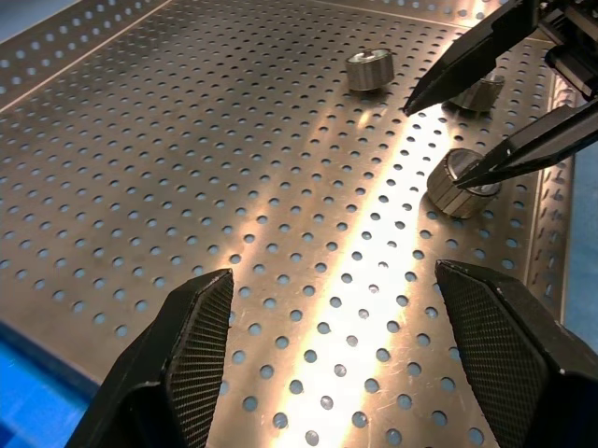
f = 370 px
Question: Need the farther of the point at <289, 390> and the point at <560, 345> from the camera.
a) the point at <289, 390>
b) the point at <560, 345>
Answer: a)

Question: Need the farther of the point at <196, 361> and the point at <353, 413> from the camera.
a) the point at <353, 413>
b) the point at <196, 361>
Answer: a)

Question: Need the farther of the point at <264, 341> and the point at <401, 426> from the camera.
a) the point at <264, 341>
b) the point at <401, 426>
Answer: a)

